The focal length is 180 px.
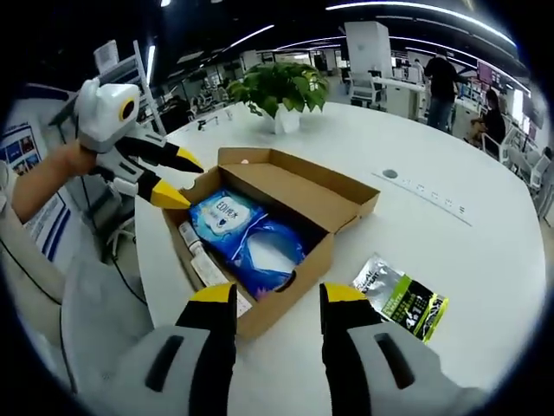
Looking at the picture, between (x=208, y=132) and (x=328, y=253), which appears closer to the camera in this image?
(x=328, y=253)

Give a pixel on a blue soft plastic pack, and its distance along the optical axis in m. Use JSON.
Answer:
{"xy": [251, 238], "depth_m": 0.265}

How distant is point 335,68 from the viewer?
4450mm

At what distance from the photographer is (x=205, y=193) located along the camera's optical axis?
38.0 centimetres

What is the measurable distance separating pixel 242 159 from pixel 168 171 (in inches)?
18.01

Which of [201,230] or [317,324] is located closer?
[317,324]

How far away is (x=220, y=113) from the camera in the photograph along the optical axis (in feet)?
4.537

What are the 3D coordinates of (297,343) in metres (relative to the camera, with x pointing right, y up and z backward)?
(0.025, -0.177, -0.182)

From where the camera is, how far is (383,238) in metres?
0.270

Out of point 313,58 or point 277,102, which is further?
point 313,58

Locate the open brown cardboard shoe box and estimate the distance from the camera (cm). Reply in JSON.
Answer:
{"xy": [286, 204], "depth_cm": 24.7}

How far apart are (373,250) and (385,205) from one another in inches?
4.47

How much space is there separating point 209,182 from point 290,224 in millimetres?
218

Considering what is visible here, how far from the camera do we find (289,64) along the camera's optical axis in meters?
0.500

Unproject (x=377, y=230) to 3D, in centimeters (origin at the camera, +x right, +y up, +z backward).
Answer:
(17.7, -4.5, -28.5)

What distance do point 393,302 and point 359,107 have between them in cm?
99.2

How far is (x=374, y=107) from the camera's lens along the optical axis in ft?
8.348

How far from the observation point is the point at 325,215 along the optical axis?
243 mm

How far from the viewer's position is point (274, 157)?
458 mm

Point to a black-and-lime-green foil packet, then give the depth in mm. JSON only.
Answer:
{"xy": [400, 296], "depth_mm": 189}
